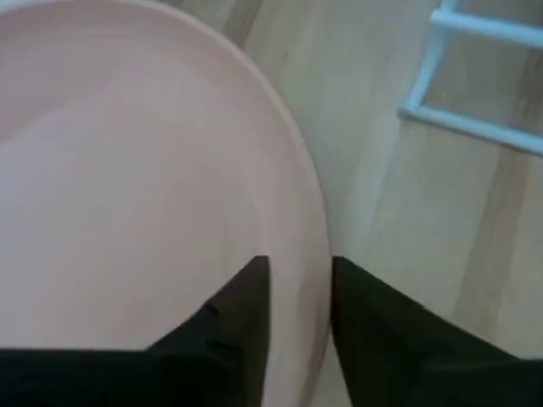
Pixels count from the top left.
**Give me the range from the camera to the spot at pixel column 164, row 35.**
0.14m

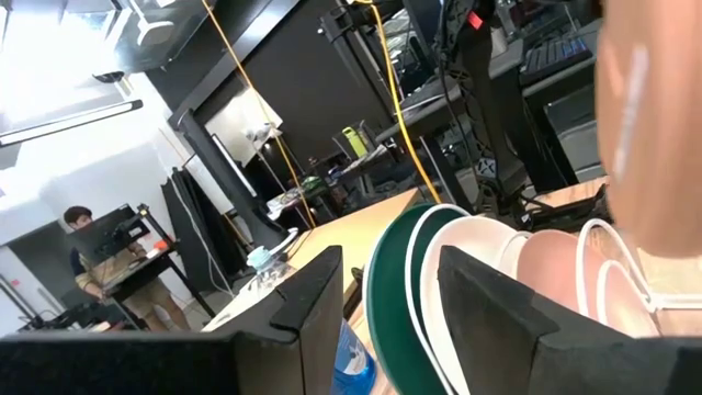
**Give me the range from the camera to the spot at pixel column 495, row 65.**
1.00m

